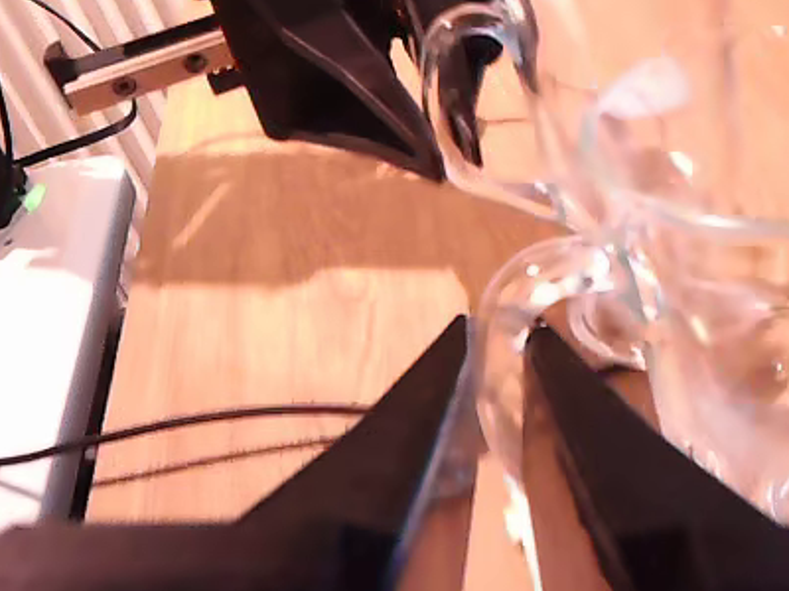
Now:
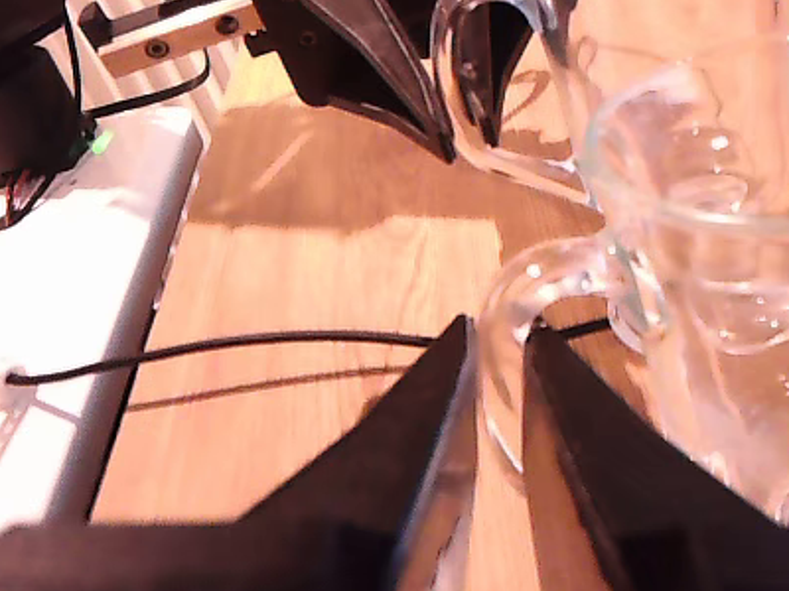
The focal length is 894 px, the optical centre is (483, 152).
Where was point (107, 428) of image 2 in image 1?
[68, 503]
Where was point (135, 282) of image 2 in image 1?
[83, 352]
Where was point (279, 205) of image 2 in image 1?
[226, 267]
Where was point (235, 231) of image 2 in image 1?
[183, 298]
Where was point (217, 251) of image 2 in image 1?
[167, 320]
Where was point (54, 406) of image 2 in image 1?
[17, 486]
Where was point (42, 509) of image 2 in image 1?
out of view
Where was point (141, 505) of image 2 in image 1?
hidden
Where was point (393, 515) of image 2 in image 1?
on the gripper
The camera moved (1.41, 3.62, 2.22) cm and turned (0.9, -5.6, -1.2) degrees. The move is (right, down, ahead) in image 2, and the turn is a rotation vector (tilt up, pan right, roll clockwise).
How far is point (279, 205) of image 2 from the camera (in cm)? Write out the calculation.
In image 1: (226, 267)
Lens distortion: small
Without the rotation = (226, 267) rotated by (-0.9, 5.6, 1.2) degrees = (315, 274)
Parallax in y = 274 - 205 = 69 px
Pixels from centre = 274 - 152 = 122 px
Depth = (focal length * move down - pixels from centre * move ahead) / parallax = (894 * 3.62 - 122 * 2.22) / 69 = (3236.28 - 270.84) / 69 = 2965.44 / 69 = 43.0 cm
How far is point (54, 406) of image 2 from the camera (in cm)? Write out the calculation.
In image 1: (17, 486)
Lens distortion: small
Without the rotation = (17, 486) rotated by (-0.9, 5.6, 1.2) degrees = (114, 478)
Parallax in y = 478 - 406 = 72 px
Pixels from centre = 478 - 152 = 326 px
Depth = (focal length * move down - pixels from centre * move ahead) / parallax = (894 * 3.62 - 326 * 2.22) / 72 = (3236.28 - 723.72) / 72 = 2512.56 / 72 = 34.9 cm
